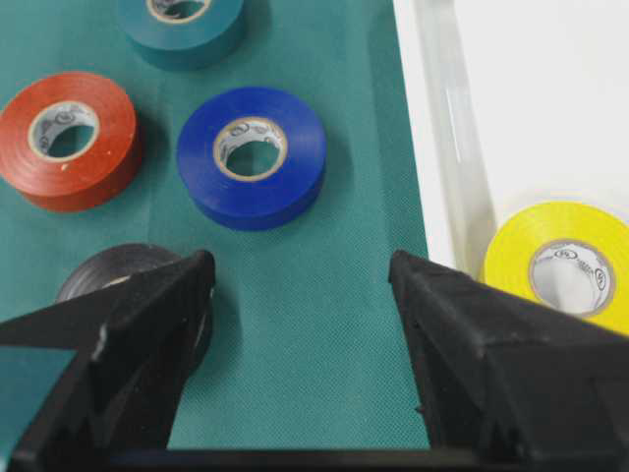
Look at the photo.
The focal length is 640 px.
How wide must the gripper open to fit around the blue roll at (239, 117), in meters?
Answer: Roughly 0.073 meters
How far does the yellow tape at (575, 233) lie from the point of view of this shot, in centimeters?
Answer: Roughly 28.4 centimeters
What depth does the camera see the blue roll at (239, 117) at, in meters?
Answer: Roughly 0.324 meters
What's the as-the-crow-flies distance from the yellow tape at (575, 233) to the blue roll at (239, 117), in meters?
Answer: Roughly 0.170 meters
